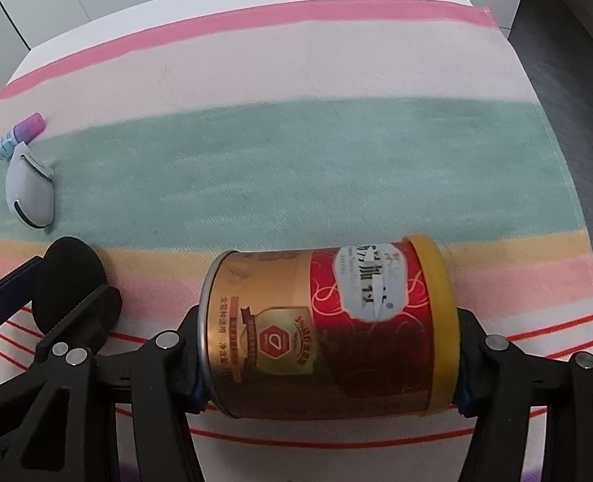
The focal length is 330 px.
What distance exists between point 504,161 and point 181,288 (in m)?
0.17

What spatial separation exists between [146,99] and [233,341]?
0.18 meters

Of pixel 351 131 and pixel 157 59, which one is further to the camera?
pixel 157 59

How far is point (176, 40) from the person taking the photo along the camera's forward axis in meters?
0.21

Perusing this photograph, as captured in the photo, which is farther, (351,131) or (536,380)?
(351,131)

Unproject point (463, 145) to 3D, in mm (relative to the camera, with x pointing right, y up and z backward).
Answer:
(83, 46, -143)

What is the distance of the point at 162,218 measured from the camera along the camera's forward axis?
153 millimetres

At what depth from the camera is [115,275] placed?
5.75 inches

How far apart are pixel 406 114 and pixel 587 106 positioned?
0.97 meters

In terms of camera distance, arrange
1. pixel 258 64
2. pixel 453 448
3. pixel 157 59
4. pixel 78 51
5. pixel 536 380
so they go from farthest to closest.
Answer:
1. pixel 78 51
2. pixel 157 59
3. pixel 258 64
4. pixel 453 448
5. pixel 536 380

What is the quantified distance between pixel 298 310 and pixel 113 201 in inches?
5.41

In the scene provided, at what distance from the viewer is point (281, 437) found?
11.3cm

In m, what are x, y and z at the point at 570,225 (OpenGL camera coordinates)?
(0.133, 0.002, -0.120)

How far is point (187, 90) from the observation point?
18.3cm

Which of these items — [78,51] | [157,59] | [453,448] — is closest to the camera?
[453,448]

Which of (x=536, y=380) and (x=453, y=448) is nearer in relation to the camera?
(x=536, y=380)

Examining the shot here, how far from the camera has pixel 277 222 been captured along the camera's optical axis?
0.14 meters

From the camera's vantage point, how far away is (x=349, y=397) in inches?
2.99

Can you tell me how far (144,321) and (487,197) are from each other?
16.8cm

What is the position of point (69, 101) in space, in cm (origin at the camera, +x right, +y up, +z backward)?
(-19.4, 10.5, -20.6)

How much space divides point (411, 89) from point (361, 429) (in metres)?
0.17

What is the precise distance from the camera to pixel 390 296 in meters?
0.07

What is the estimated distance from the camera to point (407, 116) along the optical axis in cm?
15.4
